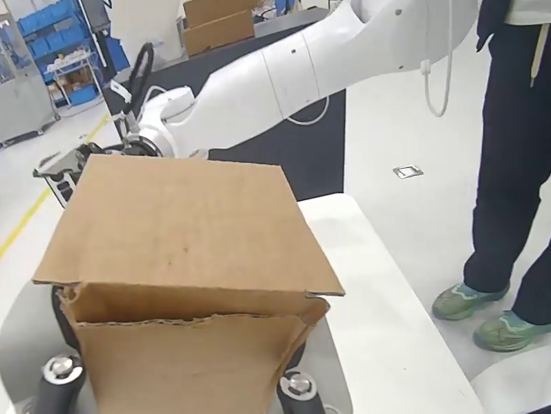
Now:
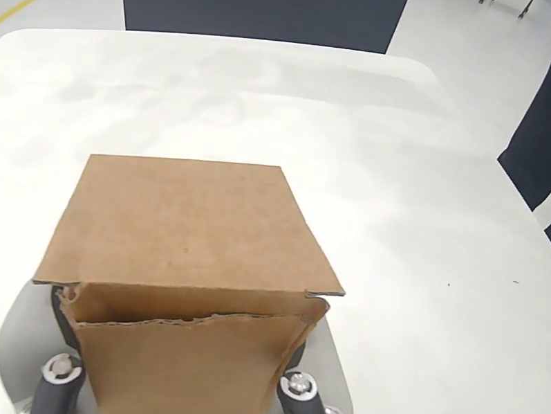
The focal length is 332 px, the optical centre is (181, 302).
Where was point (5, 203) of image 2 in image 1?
hidden
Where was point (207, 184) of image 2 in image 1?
moved
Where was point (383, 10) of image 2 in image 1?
[330, 122]
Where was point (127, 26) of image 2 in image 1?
hidden
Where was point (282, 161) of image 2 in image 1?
hidden
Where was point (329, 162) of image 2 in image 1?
hidden
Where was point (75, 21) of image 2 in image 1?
hidden
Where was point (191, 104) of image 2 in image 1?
hidden
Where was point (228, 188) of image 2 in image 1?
moved
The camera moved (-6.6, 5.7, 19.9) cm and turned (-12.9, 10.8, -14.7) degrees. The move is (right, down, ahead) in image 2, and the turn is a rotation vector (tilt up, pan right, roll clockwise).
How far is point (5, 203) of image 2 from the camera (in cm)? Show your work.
In image 1: hidden, so can't triangulate
Depth by eye ≈ 25.4 cm
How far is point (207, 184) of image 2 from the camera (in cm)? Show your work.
In image 1: it moved, so can't triangulate
Depth by eye ≈ 12.5 cm
